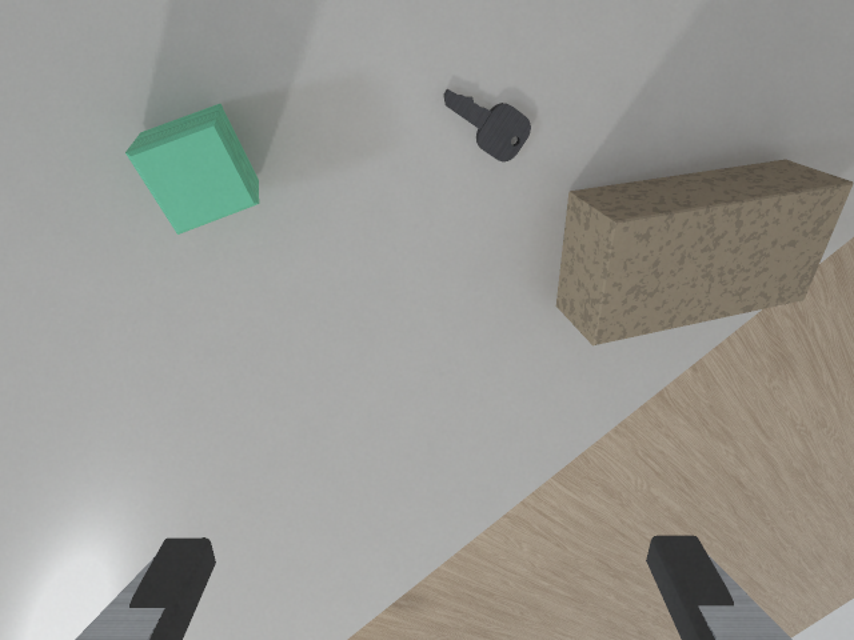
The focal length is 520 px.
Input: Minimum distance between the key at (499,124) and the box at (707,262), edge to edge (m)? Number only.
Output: 0.035
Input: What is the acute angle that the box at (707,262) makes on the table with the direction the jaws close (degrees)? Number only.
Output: 2
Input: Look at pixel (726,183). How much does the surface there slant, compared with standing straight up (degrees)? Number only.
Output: 0
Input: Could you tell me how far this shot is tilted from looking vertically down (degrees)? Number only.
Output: 36
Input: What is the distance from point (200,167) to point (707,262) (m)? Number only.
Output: 0.211
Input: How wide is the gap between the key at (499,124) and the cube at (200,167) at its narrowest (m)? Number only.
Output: 0.078
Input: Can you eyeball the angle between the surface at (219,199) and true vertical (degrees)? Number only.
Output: 90
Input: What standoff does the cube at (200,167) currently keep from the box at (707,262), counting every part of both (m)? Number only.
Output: 0.136
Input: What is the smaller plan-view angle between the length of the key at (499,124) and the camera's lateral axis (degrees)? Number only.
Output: 34
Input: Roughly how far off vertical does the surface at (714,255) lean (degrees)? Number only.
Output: 90
